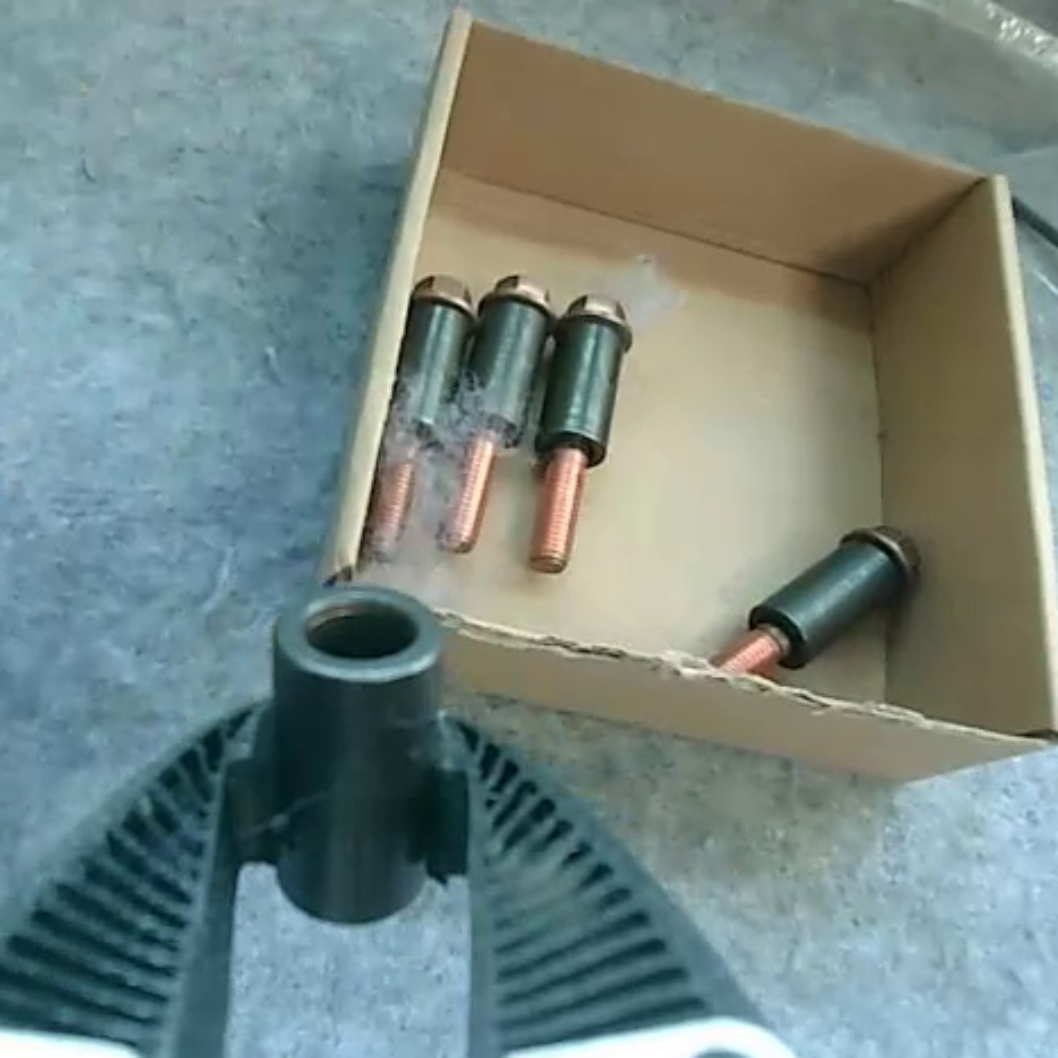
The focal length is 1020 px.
the brown cardboard box width estimate (mm)	154
farther one between the brown cardboard box and the black tube sleeve	brown cardboard box
